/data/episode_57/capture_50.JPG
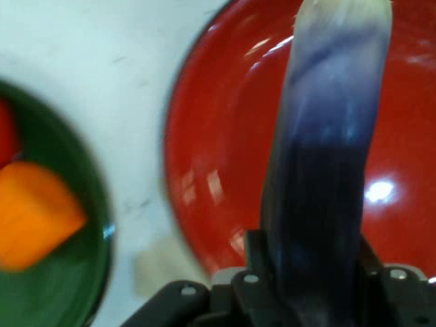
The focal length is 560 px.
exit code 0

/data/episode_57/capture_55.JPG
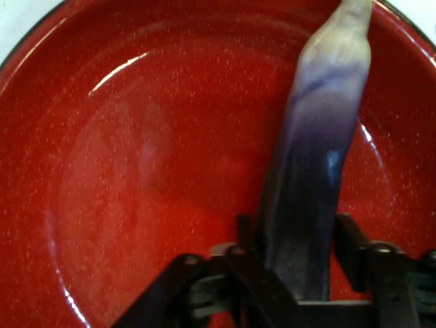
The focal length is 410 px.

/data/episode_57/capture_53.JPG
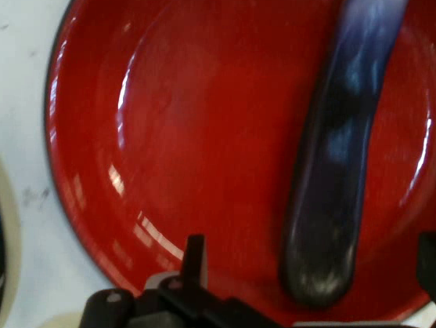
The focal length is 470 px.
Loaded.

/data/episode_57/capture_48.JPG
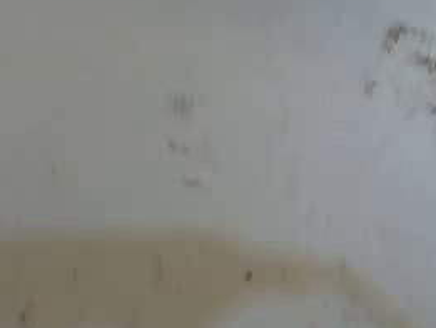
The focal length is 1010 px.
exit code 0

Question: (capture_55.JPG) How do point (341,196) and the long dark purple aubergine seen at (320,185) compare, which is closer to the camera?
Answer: the long dark purple aubergine seen at (320,185)

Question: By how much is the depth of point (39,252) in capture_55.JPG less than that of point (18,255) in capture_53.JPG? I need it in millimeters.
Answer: 90 millimetres

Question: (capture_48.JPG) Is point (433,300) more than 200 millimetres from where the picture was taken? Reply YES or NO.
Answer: YES

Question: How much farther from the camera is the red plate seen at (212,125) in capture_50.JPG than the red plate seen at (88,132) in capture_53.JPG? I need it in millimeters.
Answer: 86 millimetres

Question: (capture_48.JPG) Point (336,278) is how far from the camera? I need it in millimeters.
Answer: 342 millimetres

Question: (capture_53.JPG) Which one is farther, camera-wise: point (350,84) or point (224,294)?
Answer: point (224,294)

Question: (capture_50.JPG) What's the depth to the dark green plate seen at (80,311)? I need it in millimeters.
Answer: 356 millimetres

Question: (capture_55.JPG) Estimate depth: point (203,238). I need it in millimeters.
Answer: 218 millimetres

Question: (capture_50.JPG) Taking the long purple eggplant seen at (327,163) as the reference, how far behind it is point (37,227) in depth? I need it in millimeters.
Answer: 186 millimetres

